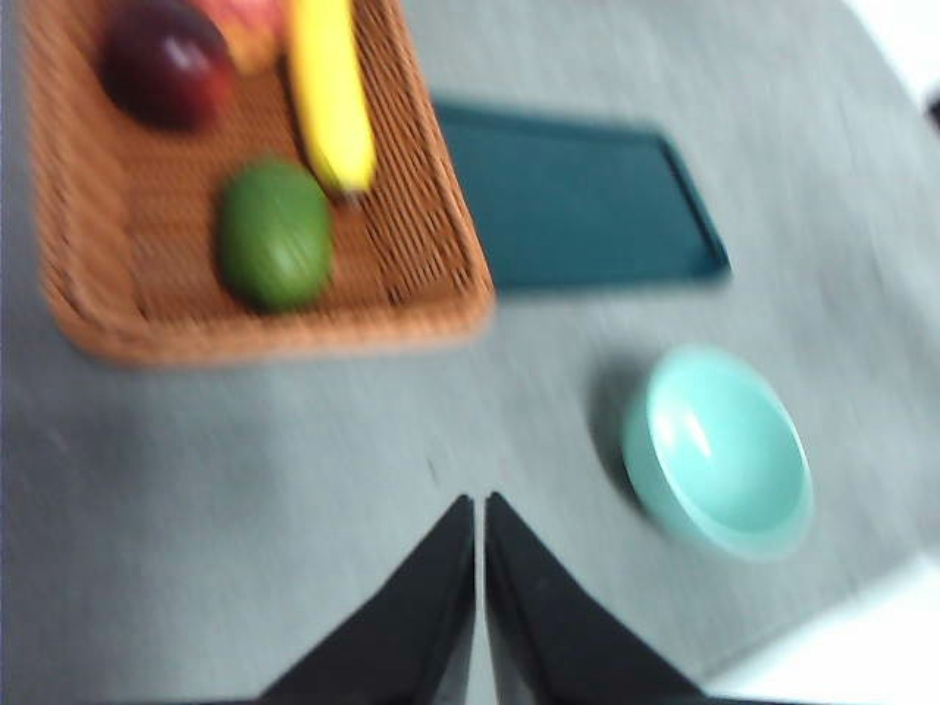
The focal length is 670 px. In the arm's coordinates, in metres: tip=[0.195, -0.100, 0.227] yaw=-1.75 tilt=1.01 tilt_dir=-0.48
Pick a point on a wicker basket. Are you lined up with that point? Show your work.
Wicker basket: pixel (88, 316)
Spot straight below the gripper: (276, 674)
Offset right in the picture ≈ -0.100 m
Offset up in the picture ≈ 0.110 m
Picture right, in the arm's axes = (cos(yaw), sin(yaw)) = (cos(-1.75), sin(-1.75)) = (-0.178, -0.984)
Picture up, in the arm's axes = (-sin(yaw), cos(yaw)) = (0.984, -0.178)
Move = offset right · picture right + offset up · picture up = -0.100 · (-0.178, -0.984) + 0.110 · (0.984, -0.178) = (0.126, 0.079) m
New position = tip + move = (0.195, -0.100) + (0.126, 0.079) = (0.321, -0.021) m
Length of the move = √(0.126² + 0.079²) = 0.149 m
Lined up (within 0.02 m)? 0.149 ≥ 0.02, so no
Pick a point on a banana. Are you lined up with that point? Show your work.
Banana: pixel (329, 91)
Spot straight below the gripper: (276, 674)
Offset right in the picture ≈ -0.030 m (as if seen from straight overhead; perspective puts the point's pixel right of the landing spot)
Offset up in the picture ≈ 0.288 m
Picture right, in the arm's axes = (cos(yaw), sin(yaw)) = (cos(-1.75), sin(-1.75)) = (-0.178, -0.984)
Picture up, in the arm's axes = (-sin(yaw), cos(yaw)) = (0.984, -0.178)
Move = offset right · picture right + offset up · picture up = -0.030 · (-0.178, -0.984) + 0.288 · (0.984, -0.178) = (0.289, -0.022) m
New position = tip + move = (0.195, -0.100) + (0.289, -0.022) = (0.484, -0.122) m
Length of the move = √(0.289² + (-0.022)²) = 0.290 m
Lined up (within 0.02 m)? 0.290 ≥ 0.02, so no
